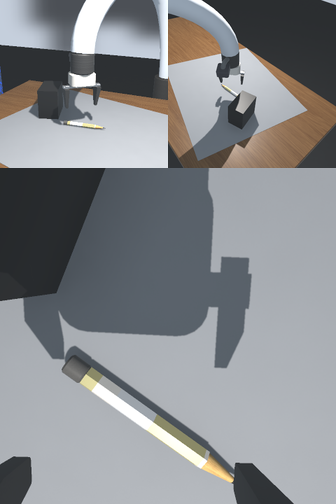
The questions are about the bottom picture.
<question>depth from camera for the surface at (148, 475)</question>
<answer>172 mm</answer>
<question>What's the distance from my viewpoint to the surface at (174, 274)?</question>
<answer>151 mm</answer>
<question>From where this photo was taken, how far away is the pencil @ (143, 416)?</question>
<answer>155 mm</answer>
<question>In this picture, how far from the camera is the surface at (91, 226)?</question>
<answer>148 mm</answer>
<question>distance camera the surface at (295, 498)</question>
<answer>172 mm</answer>
